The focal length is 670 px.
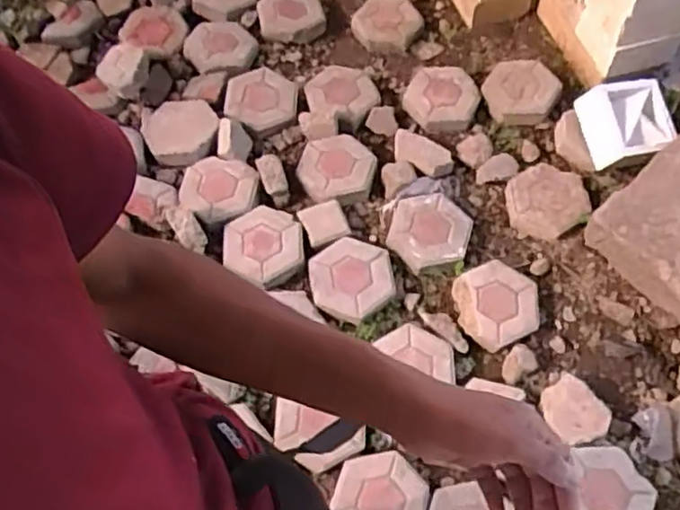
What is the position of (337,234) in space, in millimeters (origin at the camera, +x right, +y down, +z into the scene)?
(-7, -51, 1693)

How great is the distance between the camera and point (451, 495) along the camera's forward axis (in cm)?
142.4

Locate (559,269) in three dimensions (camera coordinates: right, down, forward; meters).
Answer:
(0.554, 0.037, 1.691)

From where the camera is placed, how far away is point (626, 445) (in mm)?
1499

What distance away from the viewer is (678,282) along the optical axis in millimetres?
1513

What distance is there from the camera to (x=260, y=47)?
2.02m

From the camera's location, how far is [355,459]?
1445mm

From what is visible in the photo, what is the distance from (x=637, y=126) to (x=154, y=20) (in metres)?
1.40

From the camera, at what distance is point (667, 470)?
1.50 metres

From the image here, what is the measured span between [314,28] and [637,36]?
0.90m

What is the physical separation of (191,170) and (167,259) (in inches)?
53.58

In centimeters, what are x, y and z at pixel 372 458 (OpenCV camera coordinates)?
(7.0, 44.0, 144.6)

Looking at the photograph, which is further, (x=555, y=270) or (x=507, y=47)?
(x=507, y=47)

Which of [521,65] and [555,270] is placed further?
[521,65]

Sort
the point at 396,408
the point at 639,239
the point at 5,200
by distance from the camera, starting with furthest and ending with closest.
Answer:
the point at 639,239 → the point at 396,408 → the point at 5,200

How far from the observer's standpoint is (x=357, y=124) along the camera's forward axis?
1880 millimetres

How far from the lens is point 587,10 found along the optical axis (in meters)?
1.85

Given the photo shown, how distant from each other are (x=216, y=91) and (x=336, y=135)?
369 mm

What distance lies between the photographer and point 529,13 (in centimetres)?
208.1

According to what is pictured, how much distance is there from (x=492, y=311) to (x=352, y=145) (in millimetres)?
563

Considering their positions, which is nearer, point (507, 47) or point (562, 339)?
point (562, 339)

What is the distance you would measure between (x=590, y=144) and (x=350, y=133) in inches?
25.41

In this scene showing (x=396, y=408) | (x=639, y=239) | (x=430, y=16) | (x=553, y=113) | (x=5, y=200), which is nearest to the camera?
(x=5, y=200)
